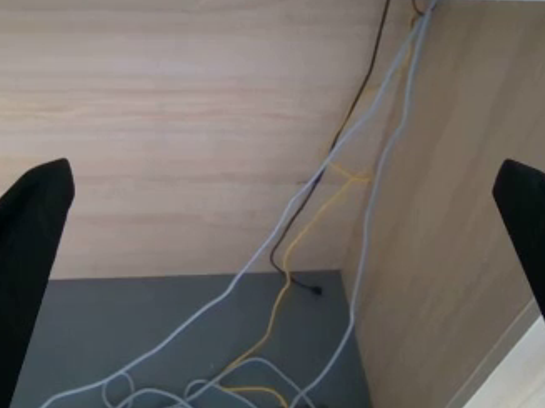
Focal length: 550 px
1. Say the depth of pixel (225, 345). I need it in cm.
Its depth is about 115.5 cm.
2. what depth is pixel (274, 139) at
I need it in cm.
100.3 cm or so.
3. What depth does the camera see pixel (159, 228) at, in cm?
114.0 cm, roughly.
4. What's the difference between how far pixel (319, 390) is and how far pixel (462, 272) is from the camera, in cm?
Pixel (319, 390) is farther by 35.7 cm.
